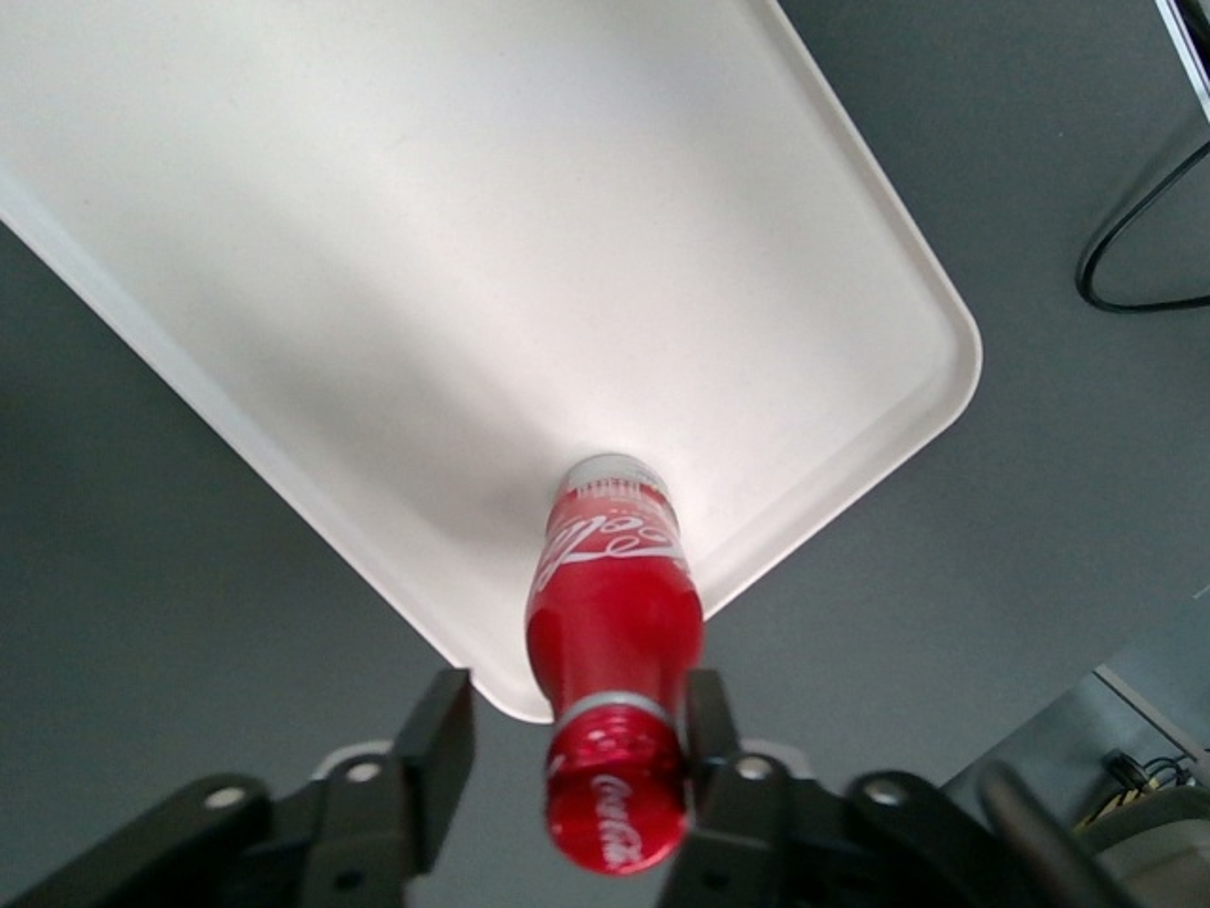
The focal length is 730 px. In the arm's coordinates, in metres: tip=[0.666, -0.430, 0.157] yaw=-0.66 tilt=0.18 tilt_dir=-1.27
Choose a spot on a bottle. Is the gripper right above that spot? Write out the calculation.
Bottle: at (615, 606)
Where the gripper would land: (567, 705)
Error right in the image ≈ 0.013 m
Error up in the image ≈ 0.014 m
Image right, in the arm's axes = (cos(yaw), sin(yaw)) = (cos(-0.66), sin(-0.66)) = (0.790, -0.613)
Image up, in the arm's axes = (-sin(yaw), cos(yaw)) = (0.613, 0.790)
Move = error right × image right + error up × image up = 0.013 × (0.790, -0.613) + 0.014 × (0.613, 0.790) = (0.019, 0.003) m
Target = tip + move = (0.666, -0.430) + (0.019, 0.003) = (0.685, -0.427) m
Length of the move = √(0.019² + 0.003²) = 0.019 m
Lined up (within 0.02 m)? 0.019 < 0.02, so yes
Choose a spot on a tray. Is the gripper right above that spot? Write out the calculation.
Tray: at (443, 250)
Where the gripper would land: (567, 705)
Error right in the image ≈ -0.031 m
Error up in the image ≈ 0.102 m
Image right, in the arm's axes = (cos(yaw), sin(yaw)) = (cos(-0.66), sin(-0.66)) = (0.790, -0.613)
Image up, in the arm's axes = (-sin(yaw), cos(yaw)) = (0.613, 0.790)
Move = error right × image right + error up × image up = -0.031 × (0.790, -0.613) + 0.102 × (0.613, 0.790) = (0.038, 0.100) m
Target = tip + move = (0.666, -0.430) + (0.038, 0.100) = (0.704, -0.330) m
Length of the move = √(0.038² + 0.100²) = 0.107 m
Lined up (within 0.02 m)? 0.107 ≥ 0.02, so no
